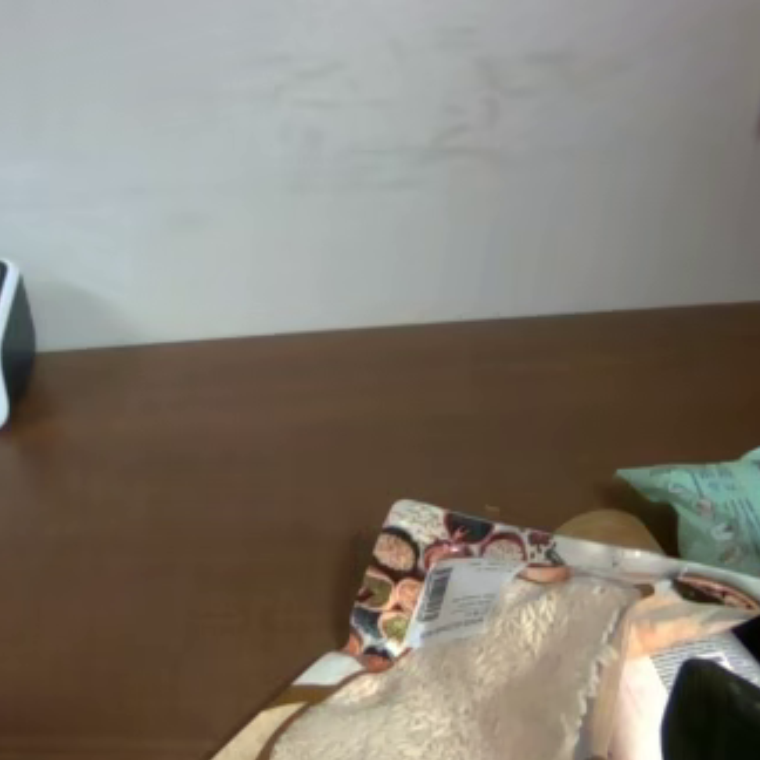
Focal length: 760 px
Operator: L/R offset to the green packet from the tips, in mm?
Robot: 208 millimeters right.
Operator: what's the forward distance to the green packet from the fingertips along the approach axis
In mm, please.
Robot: Approximately 215 millimeters.
